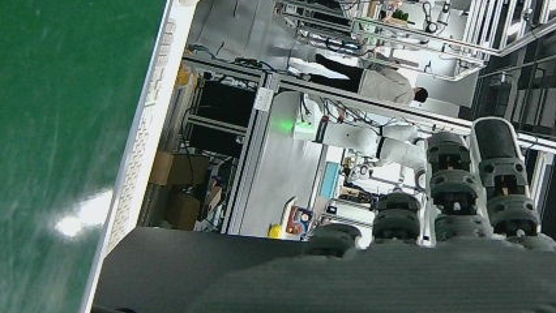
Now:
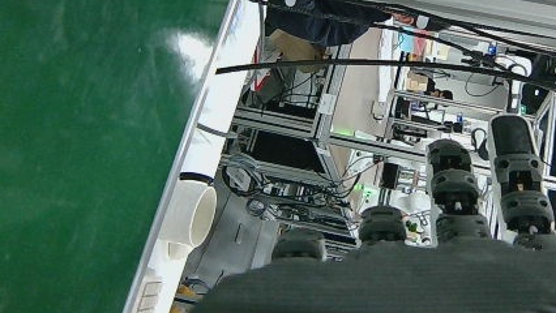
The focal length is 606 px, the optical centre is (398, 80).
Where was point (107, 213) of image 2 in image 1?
out of view
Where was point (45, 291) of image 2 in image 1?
out of view
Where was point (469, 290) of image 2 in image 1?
on the gripper
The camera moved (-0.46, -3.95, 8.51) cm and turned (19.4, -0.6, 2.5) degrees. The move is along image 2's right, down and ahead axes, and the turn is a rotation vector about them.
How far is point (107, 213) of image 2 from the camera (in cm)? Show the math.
Match in image 1: out of view, so can't triangulate
Depth by eye ~ 21.0 cm
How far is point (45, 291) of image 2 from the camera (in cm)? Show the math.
Match in image 1: out of view, so can't triangulate
Depth by eye ~ 17.9 cm
